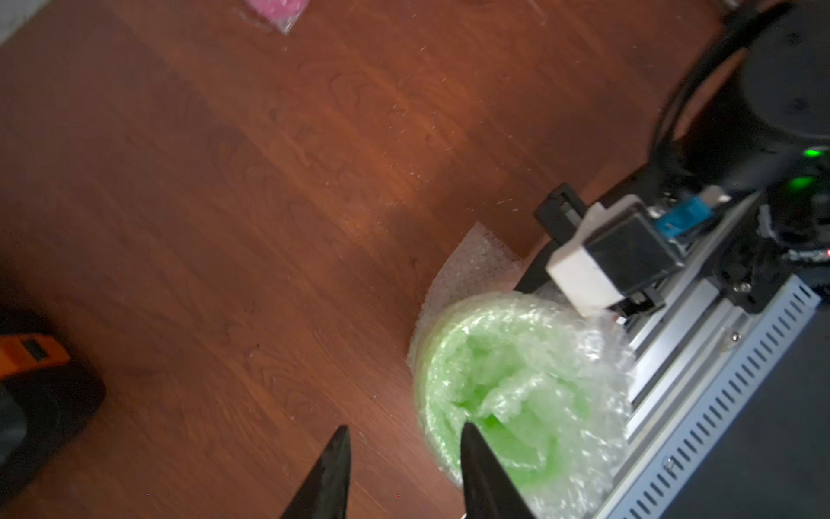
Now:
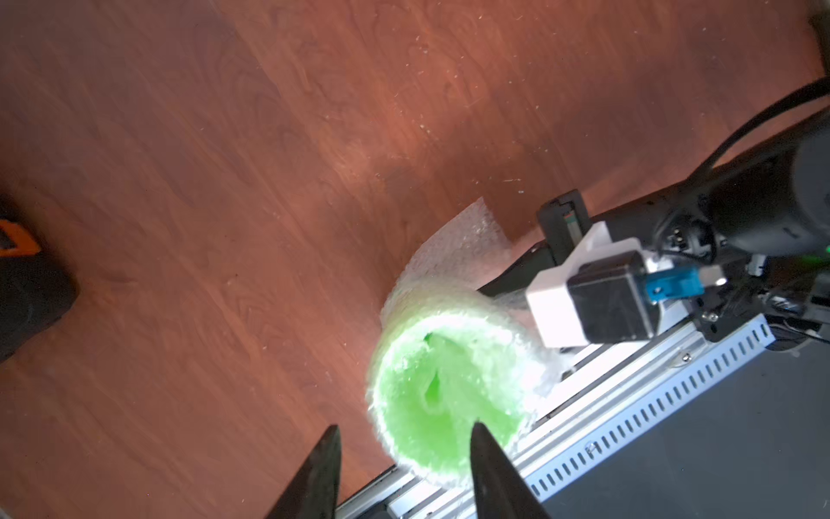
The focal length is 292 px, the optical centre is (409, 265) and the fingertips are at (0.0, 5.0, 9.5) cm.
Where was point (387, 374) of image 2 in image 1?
[435, 392]
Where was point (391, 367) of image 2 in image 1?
[439, 383]
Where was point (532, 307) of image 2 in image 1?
[558, 280]
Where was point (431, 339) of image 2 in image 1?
[473, 342]
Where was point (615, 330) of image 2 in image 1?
[644, 272]
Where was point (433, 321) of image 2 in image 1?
[470, 321]
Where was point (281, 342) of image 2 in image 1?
[309, 408]
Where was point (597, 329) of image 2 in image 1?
[627, 278]
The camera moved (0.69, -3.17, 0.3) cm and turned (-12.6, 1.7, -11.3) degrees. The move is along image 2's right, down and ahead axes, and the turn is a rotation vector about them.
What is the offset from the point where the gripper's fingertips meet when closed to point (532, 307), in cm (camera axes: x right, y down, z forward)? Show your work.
Same point in image 1: (558, 280)
Lens distortion: small
With the camera's turn undone = (558, 280) rotated by (12.6, -1.7, 11.3) degrees = (548, 244)
Disparity in y = 244 - 307 = -63 px
Pixels from centre = 244 - 265 = -21 px
Depth = (focal length × move down - pixels from centre × move ahead) / disparity = (292 × (-3.17) - (-21) × 0.3) / (-63) = (-925.64 - (-6.3)) / (-63) = -919.34 / (-63) = 14.6 cm
Right of the camera = (x - centre x) × depth / focal length = (532 - 409) × 14.6 / 292 = 6.1 cm
Down from the camera = (y - centre y) × depth / focal length = (307 - 265) × 14.6 / 292 = 2.1 cm
Offset = (right, down, depth) - fingertips = (6.1, 2.1, 14.6) - (0.0, 5.0, 9.5) = (6.1, -2.9, 5.1) cm
If I closed now, would that point be between the fingertips? no
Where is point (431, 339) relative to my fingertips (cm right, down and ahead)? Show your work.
Same point in image 1: (473, 342)
Lens distortion: small
With the camera's turn undone = (473, 342) rotated by (12.6, -1.7, 11.3) degrees = (452, 286)
Disparity in y = 286 - 339 = -53 px
Pixels from centre = 286 - 265 = 21 px
Depth = (focal length × move down - pixels from centre × move ahead) / disparity = (292 × (-3.17) - 21 × 0.3) / (-53) = (-925.64 - 6.3) / (-53) = -931.94 / (-53) = 17.6 cm
Right of the camera ≈ 1.3 cm
Down from the camera ≈ 4.1 cm
Offset = (right, down, depth) - fingertips = (1.3, 4.1, 17.6) - (0.0, 5.0, 9.5) = (1.3, -0.9, 8.1) cm
If I closed now, would that point be between the fingertips? no
